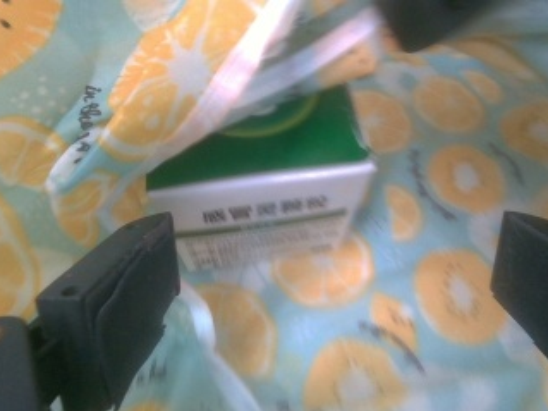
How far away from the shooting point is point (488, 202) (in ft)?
0.649

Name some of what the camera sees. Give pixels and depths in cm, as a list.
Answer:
- green-and-white box (267, 184): 13.0 cm

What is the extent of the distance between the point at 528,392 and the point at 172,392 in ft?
0.512

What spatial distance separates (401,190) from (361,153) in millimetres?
81

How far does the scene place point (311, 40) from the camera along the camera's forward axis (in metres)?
0.108

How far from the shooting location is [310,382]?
0.163 meters

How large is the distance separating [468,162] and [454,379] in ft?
0.389

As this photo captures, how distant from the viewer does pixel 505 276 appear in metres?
0.083

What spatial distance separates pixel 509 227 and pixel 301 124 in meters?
0.079

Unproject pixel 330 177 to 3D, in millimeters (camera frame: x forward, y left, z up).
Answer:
(130, -20, 10)

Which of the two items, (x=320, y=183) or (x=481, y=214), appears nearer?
(x=320, y=183)

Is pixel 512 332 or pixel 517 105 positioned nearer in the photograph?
pixel 512 332

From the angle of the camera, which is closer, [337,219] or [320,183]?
[320,183]

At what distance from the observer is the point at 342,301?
17.9 centimetres

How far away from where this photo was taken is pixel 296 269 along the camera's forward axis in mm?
186

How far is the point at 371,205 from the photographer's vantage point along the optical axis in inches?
7.80

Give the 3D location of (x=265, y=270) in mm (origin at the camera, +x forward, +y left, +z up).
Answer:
(186, 4, -32)

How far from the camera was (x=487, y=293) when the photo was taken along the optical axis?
0.178 meters
